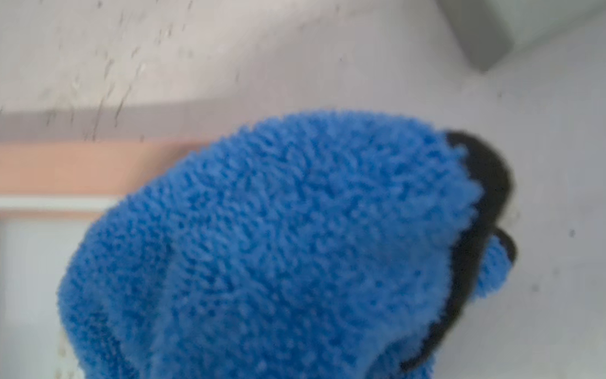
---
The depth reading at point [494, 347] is 12.3 cm.
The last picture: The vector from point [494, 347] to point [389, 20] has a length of 10.0 cm.
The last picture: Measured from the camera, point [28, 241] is 13.3 cm away.
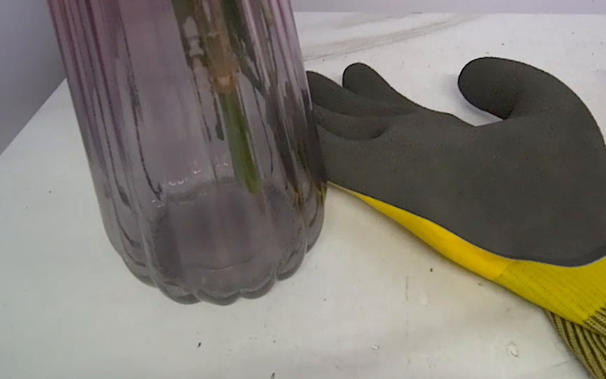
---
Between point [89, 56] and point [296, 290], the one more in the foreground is point [89, 56].
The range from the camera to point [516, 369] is 17.7 cm.
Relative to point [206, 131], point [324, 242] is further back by 4.9 cm.
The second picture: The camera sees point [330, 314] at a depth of 20.0 cm.
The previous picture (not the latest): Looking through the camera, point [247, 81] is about 13.0 cm away.
